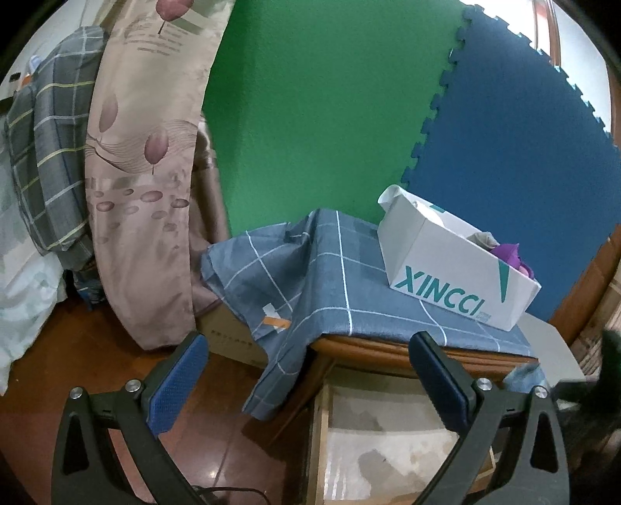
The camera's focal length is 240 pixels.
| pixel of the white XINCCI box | x=446, y=280 |
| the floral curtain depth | 15.9 in |
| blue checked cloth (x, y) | x=330, y=280 |
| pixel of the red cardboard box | Not in the image |
